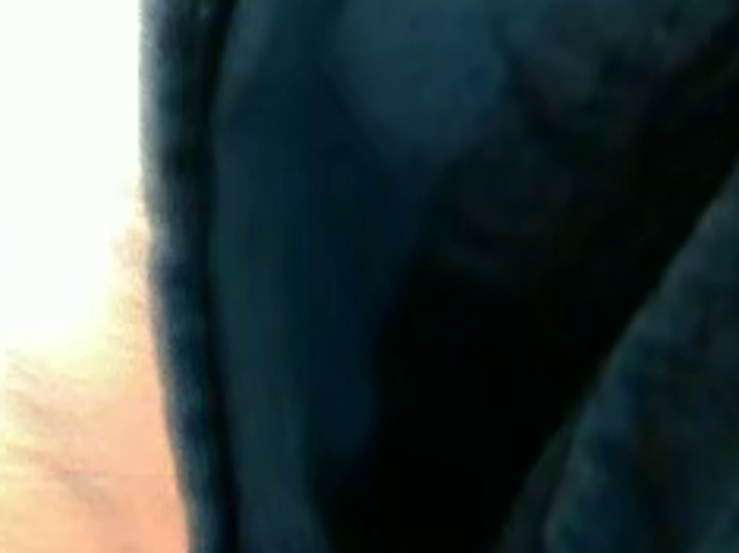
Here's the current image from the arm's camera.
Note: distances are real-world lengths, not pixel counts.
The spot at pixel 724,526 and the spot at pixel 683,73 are 3.7 cm apart.
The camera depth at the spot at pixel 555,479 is 8.1 cm.
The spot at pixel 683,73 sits 7.1 cm from the camera.
